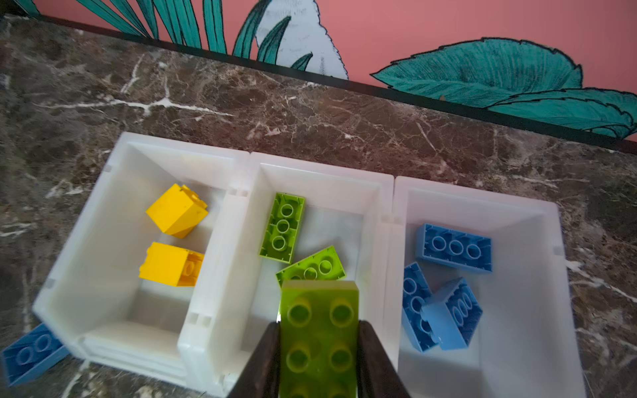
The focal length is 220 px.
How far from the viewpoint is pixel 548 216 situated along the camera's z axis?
16.4 centimetres

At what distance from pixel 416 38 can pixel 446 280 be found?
259 mm

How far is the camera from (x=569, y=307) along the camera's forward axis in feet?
0.48

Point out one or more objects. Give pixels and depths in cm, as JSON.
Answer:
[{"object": "lime green brick", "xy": [318, 341], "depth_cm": 8.6}]

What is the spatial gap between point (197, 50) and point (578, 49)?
19.09 inches

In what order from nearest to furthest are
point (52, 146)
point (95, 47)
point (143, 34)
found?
point (52, 146)
point (95, 47)
point (143, 34)

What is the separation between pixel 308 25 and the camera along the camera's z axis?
0.947 feet

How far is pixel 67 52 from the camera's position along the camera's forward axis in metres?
0.34

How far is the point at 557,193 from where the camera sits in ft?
0.82

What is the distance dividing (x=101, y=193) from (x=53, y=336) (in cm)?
13.7

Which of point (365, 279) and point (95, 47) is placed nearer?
point (365, 279)

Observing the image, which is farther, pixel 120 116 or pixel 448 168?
pixel 120 116

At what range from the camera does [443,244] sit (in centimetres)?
21.4

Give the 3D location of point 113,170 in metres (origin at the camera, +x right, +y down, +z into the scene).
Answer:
(-0.172, -0.029, 0.189)

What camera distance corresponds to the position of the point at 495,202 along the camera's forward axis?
6.63 inches

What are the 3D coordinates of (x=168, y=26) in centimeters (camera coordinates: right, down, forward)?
(-23.0, -26.3, 34.8)

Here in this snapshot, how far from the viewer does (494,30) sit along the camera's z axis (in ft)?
0.78

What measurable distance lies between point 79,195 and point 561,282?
0.47 metres
